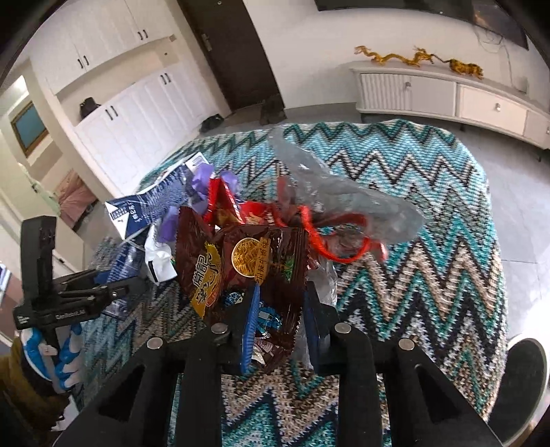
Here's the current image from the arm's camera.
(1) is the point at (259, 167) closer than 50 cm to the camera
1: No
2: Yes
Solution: 2
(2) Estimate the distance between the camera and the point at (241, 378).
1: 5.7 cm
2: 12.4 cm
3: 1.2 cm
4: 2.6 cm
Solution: 2
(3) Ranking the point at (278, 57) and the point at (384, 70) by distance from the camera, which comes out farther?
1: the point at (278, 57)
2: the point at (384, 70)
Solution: 1
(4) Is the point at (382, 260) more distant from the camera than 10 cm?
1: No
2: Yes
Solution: 2
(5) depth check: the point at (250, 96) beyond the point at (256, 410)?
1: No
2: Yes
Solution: 2
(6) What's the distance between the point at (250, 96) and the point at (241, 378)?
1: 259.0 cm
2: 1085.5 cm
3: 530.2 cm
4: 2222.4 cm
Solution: 1
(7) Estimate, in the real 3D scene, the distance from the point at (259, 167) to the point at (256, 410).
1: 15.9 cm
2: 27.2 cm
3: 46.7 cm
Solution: 2
